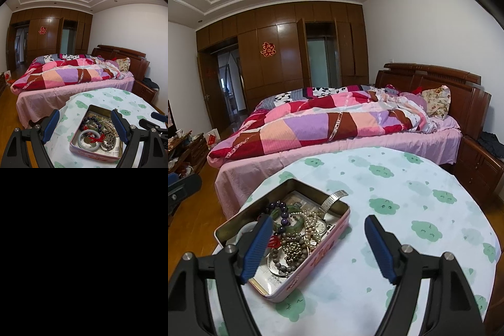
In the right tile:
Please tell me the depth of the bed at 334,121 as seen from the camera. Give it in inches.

About 36.1in.

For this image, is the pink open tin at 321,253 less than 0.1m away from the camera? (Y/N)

N

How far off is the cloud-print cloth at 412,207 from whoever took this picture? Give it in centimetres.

Close to 30.9cm.

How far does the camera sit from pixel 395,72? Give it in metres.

2.024m, roughly.

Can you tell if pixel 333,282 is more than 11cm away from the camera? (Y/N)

Y

